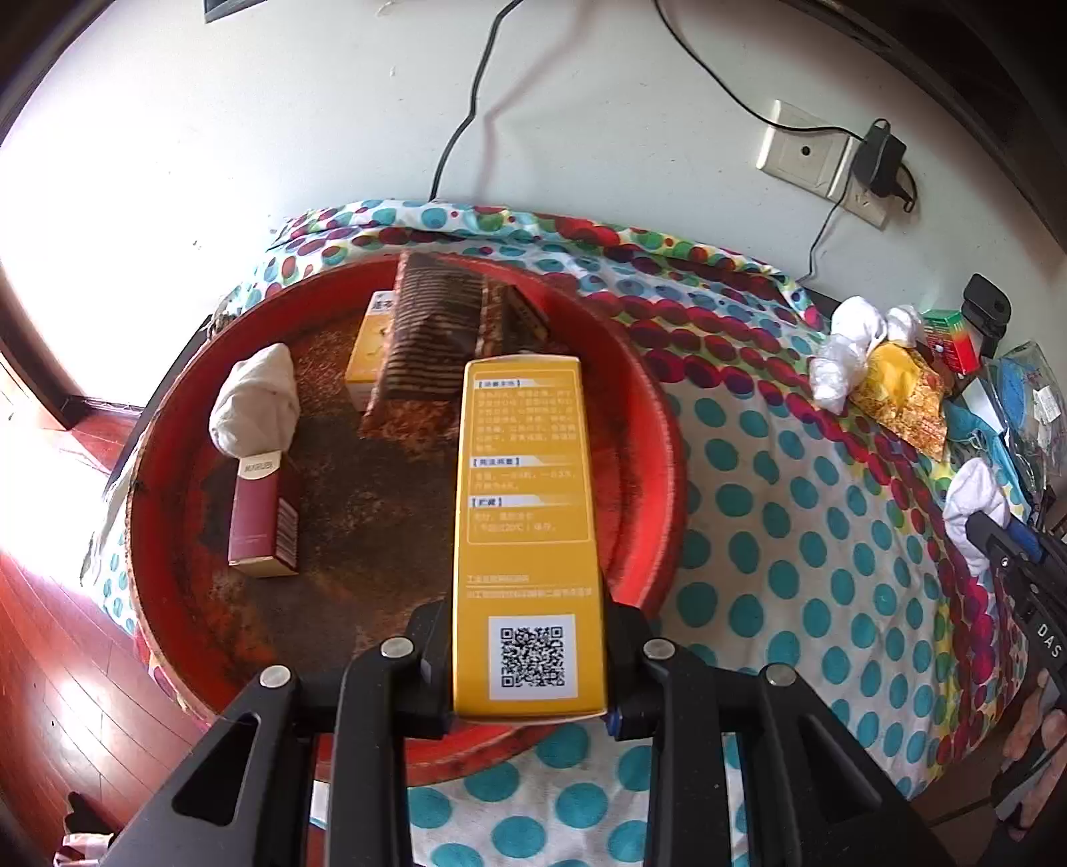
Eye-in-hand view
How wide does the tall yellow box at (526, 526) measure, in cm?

around 3.0 cm

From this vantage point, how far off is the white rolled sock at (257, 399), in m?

around 0.194 m

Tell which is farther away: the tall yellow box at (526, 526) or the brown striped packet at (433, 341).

the brown striped packet

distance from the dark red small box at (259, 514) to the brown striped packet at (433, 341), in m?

around 0.123 m

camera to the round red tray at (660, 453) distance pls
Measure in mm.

around 201 mm

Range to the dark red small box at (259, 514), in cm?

around 17.3 cm

